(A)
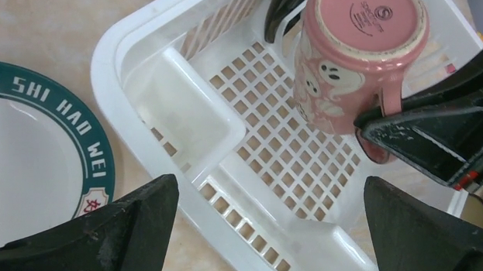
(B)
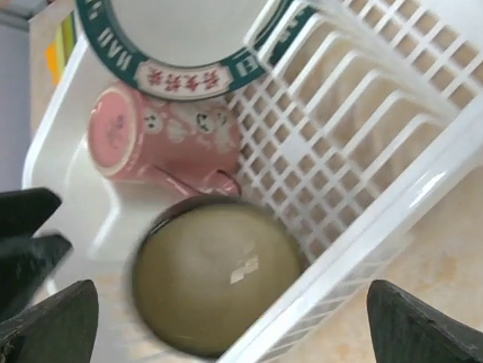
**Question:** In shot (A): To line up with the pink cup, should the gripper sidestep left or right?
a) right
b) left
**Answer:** a

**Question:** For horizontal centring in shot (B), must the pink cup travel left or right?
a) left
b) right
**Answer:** b

